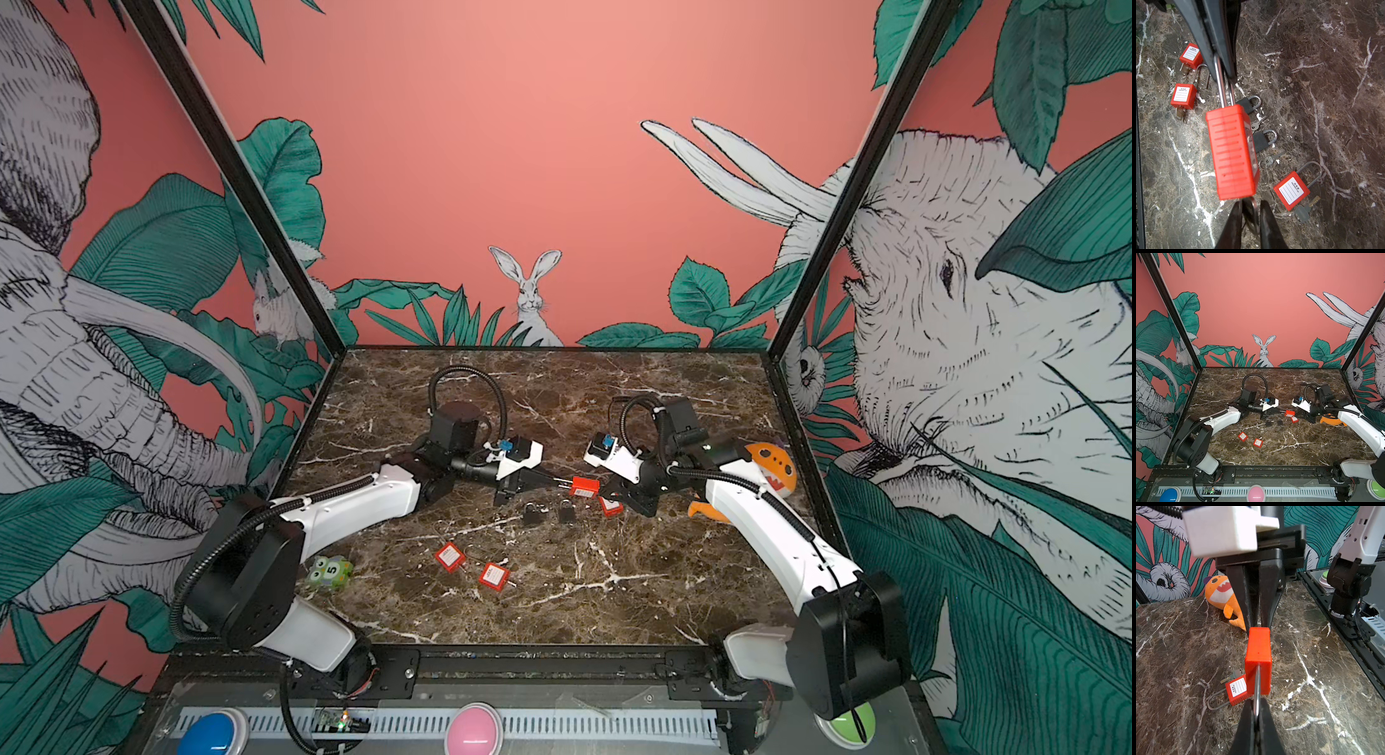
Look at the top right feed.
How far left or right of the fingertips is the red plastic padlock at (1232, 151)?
Left by 0.8 cm
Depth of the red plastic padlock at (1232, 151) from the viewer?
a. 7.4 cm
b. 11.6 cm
a
